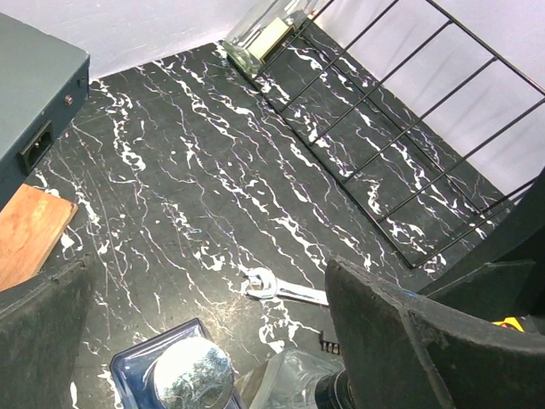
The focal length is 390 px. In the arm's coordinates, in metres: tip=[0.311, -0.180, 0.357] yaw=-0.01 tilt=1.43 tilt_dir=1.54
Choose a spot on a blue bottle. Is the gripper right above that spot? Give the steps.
Blue bottle: at (174, 372)
Going straight down, the gripper lands at: (187, 315)
Error right in the image ≈ -0.009 m
Error up in the image ≈ -0.034 m
Image right, in the arm's axes = (cos(yaw), sin(yaw)) = (cos(-0.01), sin(-0.01)) = (1.000, -0.010)
Image up, in the arm's axes = (-sin(yaw), cos(yaw)) = (0.010, 1.000)
Move = error right × image right + error up × image up = -0.009 × (1.000, -0.010) + (-0.034) × (0.010, 1.000) = (-0.009, -0.034) m
Target = tip + move = (0.311, -0.180) + (-0.009, -0.034) = (0.302, -0.214) m
Length of the move = √((-0.009)² + (-0.034)²) = 0.035 m
Lined up (within 0.02 m)? 0.035 ≥ 0.02, so no
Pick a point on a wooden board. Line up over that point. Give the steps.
Wooden board: at (13, 247)
Going straight down, the gripper lands at: (187, 315)
Error right in the image ≈ -0.191 m
Error up in the image ≈ 0.153 m
Image right, in the arm's axes = (cos(yaw), sin(yaw)) = (cos(-0.01), sin(-0.01)) = (1.000, -0.010)
Image up, in the arm's axes = (-sin(yaw), cos(yaw)) = (0.010, 1.000)
Move = error right × image right + error up × image up = -0.191 × (1.000, -0.010) + 0.153 × (0.010, 1.000) = (-0.189, 0.155) m
Target = tip + move = (0.311, -0.180) + (-0.189, 0.155) = (0.122, -0.025) m
Length of the move = √((-0.189)² + 0.155²) = 0.244 m
Lined up already (within 0.02 m)? 0.244 ≥ 0.02, so no
